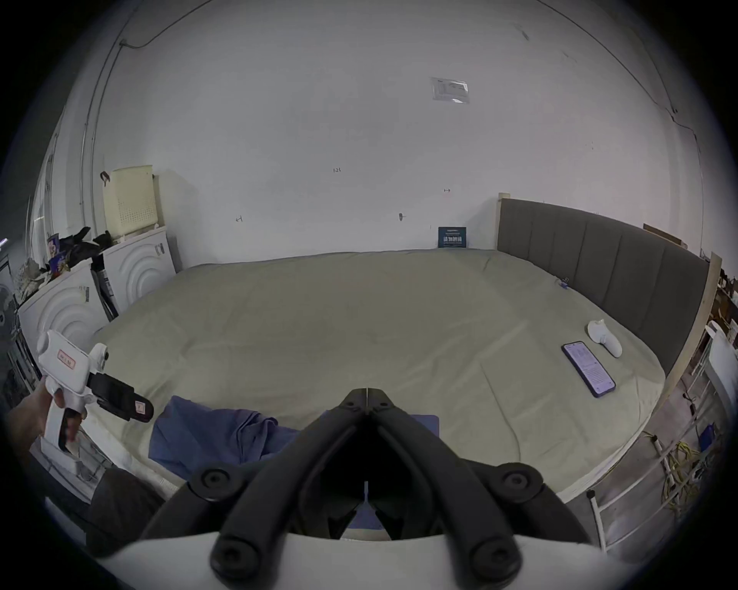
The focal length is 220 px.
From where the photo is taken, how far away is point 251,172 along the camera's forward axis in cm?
102.4

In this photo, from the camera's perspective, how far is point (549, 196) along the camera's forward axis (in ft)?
3.382

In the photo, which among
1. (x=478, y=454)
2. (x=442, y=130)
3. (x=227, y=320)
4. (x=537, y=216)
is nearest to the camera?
(x=478, y=454)

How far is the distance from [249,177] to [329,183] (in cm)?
49.4

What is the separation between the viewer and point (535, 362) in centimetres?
34.6

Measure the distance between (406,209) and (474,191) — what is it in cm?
42.1

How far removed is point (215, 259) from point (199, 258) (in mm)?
159

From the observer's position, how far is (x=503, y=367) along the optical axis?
1.161 feet

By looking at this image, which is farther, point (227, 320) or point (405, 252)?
point (405, 252)

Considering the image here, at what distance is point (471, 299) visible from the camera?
59.2 centimetres

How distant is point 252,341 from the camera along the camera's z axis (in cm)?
46.3

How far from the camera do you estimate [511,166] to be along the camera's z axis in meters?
0.982

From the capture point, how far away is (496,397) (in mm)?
300

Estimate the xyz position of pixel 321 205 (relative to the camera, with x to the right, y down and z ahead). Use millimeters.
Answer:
(-259, -496, 1119)

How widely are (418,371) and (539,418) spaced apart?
23.5 centimetres

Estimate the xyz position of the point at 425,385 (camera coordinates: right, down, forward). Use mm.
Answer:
(96, 153, 347)

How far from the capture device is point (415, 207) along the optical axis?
44.31 inches

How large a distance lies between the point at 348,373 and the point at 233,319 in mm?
404

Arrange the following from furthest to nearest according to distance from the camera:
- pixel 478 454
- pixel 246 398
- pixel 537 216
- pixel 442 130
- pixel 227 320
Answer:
pixel 442 130, pixel 537 216, pixel 227 320, pixel 246 398, pixel 478 454

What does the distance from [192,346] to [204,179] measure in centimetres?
120.8

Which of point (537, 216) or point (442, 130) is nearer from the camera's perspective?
point (537, 216)

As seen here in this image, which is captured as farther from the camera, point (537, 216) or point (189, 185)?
point (189, 185)

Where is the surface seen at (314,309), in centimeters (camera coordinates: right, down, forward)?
(-15.3, 3.8, 60.1)
